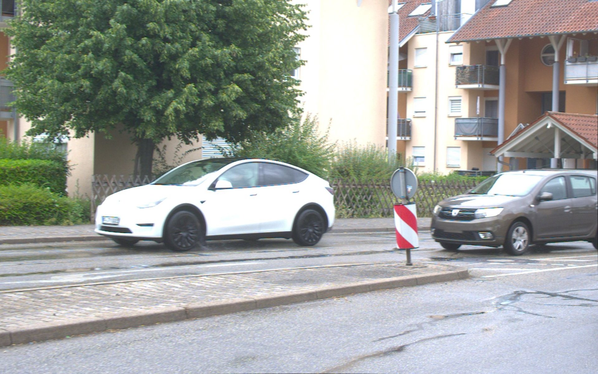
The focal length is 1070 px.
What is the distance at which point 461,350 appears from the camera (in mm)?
8939

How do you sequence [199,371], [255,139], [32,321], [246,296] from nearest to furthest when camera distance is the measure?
1. [199,371]
2. [32,321]
3. [246,296]
4. [255,139]

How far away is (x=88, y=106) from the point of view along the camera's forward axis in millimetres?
23191

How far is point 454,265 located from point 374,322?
22.4 feet

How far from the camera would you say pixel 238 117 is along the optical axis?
23540 mm

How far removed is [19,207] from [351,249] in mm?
6882

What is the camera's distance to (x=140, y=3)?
23.2 meters

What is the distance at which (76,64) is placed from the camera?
75.4 ft

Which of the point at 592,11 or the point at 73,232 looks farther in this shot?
the point at 592,11

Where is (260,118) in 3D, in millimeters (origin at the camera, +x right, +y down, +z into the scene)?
(-858, -1513, 25094)

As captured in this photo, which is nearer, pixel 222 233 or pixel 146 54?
pixel 222 233

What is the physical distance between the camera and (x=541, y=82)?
56.8 metres

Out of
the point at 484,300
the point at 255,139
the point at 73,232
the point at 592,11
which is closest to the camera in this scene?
the point at 484,300

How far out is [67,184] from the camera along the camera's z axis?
24.2 meters

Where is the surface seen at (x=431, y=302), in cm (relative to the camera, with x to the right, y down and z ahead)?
(148, 131, 1177)

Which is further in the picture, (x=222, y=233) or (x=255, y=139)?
(x=255, y=139)

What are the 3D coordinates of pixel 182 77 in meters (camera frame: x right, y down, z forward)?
(-2.49, -2.27, 23.19)

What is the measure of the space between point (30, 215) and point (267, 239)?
5.47m

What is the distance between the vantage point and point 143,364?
25.6 ft

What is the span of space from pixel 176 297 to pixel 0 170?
44.0 ft

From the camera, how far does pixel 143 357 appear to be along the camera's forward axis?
803cm

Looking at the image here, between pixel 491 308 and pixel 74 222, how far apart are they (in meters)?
12.4

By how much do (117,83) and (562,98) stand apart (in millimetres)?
35259
